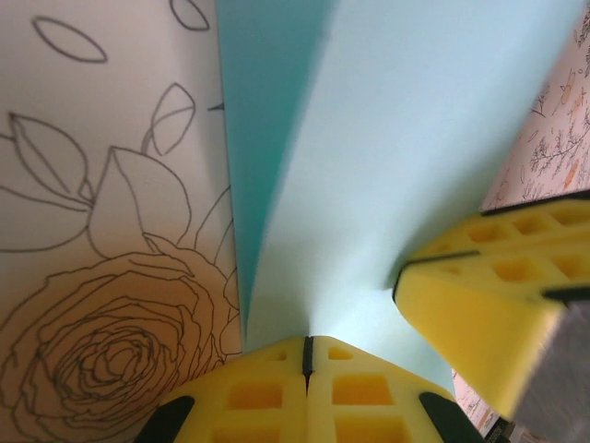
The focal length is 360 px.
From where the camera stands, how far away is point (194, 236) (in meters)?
0.061

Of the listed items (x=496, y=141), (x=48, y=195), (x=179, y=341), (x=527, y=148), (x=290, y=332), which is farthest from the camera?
(x=527, y=148)

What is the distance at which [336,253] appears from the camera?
8.8cm

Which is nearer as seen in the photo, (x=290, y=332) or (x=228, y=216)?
(x=228, y=216)

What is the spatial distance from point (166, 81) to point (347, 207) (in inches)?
1.91

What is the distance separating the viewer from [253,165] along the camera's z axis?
0.064m

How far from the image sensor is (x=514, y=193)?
17.4 cm

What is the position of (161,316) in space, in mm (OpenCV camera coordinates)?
(-24, 16, 62)

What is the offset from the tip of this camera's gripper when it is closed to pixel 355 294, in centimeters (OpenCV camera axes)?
(1.4, -1.4, 0.7)

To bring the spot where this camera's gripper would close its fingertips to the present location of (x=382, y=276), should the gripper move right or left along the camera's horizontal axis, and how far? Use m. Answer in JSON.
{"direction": "right", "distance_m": 0.023}

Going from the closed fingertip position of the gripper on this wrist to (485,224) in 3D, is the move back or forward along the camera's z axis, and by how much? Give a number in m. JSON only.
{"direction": "forward", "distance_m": 0.019}

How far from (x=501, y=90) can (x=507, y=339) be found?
0.282 ft

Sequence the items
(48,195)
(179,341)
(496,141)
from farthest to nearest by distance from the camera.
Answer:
1. (496,141)
2. (179,341)
3. (48,195)

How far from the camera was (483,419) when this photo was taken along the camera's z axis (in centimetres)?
34.2

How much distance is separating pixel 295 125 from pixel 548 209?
0.090m

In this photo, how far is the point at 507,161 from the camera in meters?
0.151

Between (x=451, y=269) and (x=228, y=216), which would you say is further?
(x=451, y=269)

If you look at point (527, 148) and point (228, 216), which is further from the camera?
point (527, 148)

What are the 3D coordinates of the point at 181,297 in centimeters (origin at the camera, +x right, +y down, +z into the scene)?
(-2.1, 1.3, 6.4)

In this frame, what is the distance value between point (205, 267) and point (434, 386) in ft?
0.156

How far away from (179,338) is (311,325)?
0.037 m

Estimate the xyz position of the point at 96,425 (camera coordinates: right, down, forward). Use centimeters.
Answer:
(-3.4, 3.5, 6.1)

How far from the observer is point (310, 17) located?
0.060 metres

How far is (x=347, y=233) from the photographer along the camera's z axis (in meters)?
0.088

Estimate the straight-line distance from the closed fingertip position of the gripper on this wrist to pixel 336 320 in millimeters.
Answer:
12

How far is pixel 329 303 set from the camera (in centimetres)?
9.4
